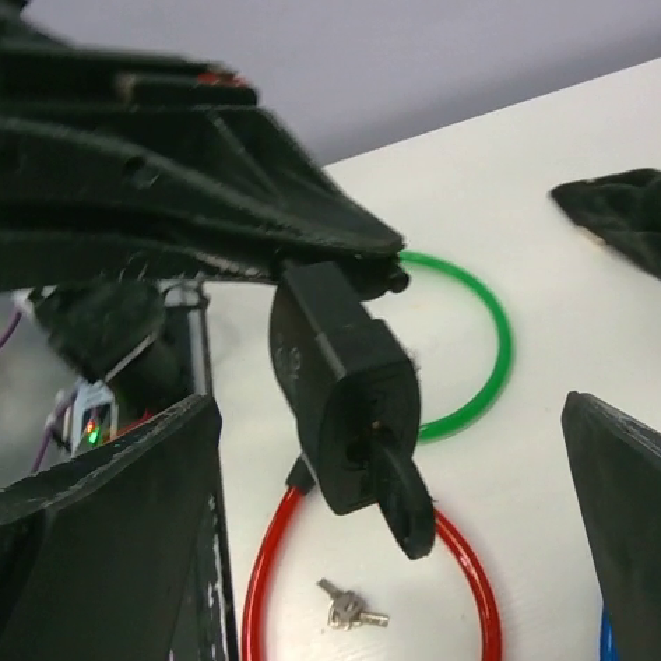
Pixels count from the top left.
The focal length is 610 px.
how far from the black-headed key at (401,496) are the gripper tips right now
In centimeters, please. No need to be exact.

2

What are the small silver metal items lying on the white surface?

Small keys

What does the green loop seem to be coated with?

It seems to be coated with smooth plastic or rubber.

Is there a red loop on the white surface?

Yes, a red loop is lying on the white surface.

